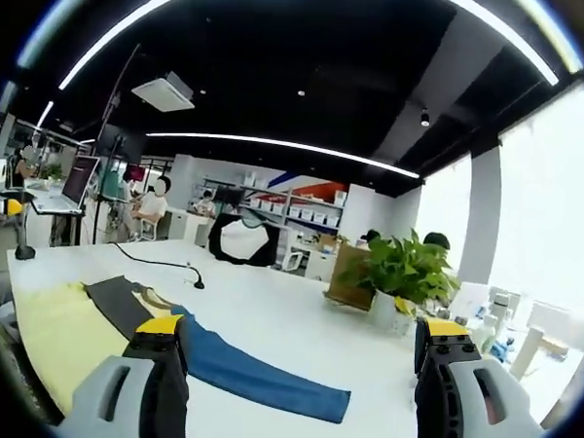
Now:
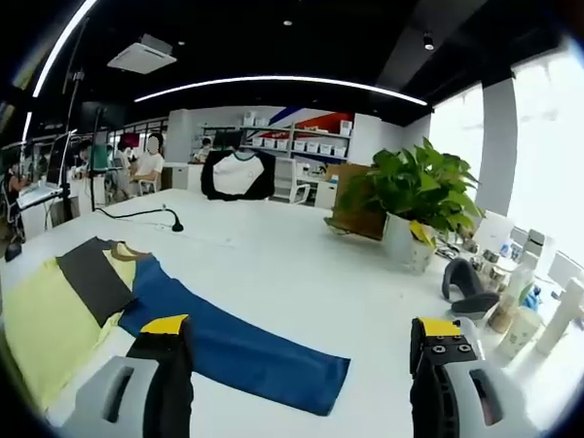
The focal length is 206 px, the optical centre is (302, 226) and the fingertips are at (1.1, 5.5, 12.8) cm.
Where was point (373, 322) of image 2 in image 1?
[365, 370]
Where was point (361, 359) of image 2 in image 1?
[359, 394]
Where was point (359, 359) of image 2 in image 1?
[358, 394]
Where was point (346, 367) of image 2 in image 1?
[348, 397]
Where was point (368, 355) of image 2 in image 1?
[363, 391]
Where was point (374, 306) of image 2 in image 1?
[364, 360]
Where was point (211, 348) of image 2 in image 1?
[238, 378]
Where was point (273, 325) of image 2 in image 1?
[287, 366]
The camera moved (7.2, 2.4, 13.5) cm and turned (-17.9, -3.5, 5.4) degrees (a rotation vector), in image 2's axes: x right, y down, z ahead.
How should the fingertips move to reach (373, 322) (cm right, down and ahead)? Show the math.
In image 1: (365, 370)
Lens distortion: too large to triangulate
Estimated depth ≈ 29.7 cm
Right of the camera ≈ 11.6 cm
Down from the camera ≈ 15.8 cm
From the fingertips = (right, down, depth) - fingertips = (11.6, 15.8, 29.7) - (1.1, 5.5, 12.8) = (10.5, 10.3, 16.9) cm
Between the fingers? no
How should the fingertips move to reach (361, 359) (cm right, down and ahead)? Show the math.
In image 1: (359, 394)
Lens distortion: too large to triangulate
Estimated depth ≈ 22.3 cm
Right of the camera ≈ 7.8 cm
Down from the camera ≈ 17.7 cm
From the fingertips = (right, down, depth) - fingertips = (7.8, 17.7, 22.3) - (1.1, 5.5, 12.8) = (6.7, 12.2, 9.5) cm
Between the fingers? no
